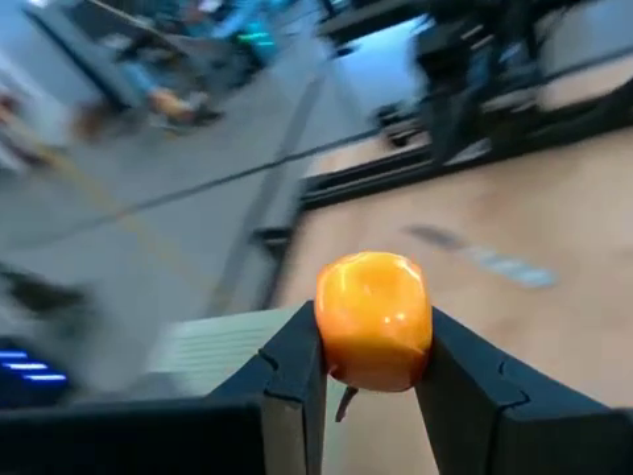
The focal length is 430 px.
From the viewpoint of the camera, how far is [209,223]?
2.937 metres

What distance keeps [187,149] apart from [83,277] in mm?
1631

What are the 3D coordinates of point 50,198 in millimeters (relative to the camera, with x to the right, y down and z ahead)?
(-3084, -450, 5025)

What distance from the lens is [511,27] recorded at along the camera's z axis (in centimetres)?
47.8

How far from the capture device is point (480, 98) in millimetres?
429

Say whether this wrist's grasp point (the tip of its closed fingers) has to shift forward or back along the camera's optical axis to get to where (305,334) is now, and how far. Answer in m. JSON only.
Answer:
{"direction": "back", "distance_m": 0.025}

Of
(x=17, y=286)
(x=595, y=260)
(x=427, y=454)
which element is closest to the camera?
(x=427, y=454)

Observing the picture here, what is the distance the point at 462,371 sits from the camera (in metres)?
0.069

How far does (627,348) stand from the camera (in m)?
0.387

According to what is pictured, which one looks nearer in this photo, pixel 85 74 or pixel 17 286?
pixel 17 286

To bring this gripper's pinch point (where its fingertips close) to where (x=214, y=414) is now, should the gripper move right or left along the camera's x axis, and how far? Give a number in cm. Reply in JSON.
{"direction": "left", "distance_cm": 2.2}

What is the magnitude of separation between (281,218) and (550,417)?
8.256ft

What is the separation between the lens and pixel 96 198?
4399mm

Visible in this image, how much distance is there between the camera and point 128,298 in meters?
2.720

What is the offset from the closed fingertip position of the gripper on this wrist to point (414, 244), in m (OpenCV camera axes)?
(0.130, -0.009, 0.510)

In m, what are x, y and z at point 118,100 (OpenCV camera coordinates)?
(-2.381, -1.638, 5.191)

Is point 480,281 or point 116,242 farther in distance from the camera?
point 116,242

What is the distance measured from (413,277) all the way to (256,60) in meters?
5.594

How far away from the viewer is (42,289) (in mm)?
2877

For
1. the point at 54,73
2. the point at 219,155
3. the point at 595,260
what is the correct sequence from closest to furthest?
the point at 595,260 < the point at 219,155 < the point at 54,73

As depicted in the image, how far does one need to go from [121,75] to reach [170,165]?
1543mm

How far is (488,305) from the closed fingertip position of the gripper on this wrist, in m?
0.428

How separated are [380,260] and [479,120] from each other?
402 millimetres

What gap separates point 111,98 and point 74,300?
3.150 meters

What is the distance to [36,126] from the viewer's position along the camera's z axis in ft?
16.016

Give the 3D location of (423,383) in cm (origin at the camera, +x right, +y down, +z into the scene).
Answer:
(2.3, 3.1, 8.8)

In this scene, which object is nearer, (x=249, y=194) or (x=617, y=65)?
(x=617, y=65)
